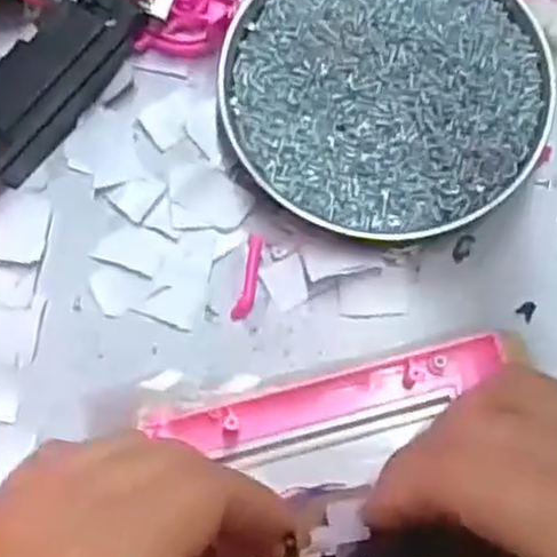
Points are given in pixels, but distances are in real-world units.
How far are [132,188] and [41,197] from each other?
39 millimetres

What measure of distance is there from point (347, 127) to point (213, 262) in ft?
0.262

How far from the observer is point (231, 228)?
1.215 ft

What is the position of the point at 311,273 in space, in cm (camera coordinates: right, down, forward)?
(1.4, -0.2, 36.1)

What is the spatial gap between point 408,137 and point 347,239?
0.162 feet

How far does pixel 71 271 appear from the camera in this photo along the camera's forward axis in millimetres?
368

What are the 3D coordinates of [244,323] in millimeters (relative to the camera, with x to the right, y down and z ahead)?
(-14, 18, 362)

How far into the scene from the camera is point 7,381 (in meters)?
0.360

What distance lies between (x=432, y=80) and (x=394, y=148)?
0.032 m

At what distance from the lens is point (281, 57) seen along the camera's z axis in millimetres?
371

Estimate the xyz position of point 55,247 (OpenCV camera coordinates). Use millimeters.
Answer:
(-93, -13, 371)

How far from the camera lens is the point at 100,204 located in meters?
0.374

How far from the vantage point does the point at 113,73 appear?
37.9 centimetres

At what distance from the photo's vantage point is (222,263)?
367 millimetres

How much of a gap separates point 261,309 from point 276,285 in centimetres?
1.2

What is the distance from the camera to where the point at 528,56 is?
1.188 feet

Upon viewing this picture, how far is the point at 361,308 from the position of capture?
361 mm

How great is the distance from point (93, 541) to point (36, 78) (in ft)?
0.679
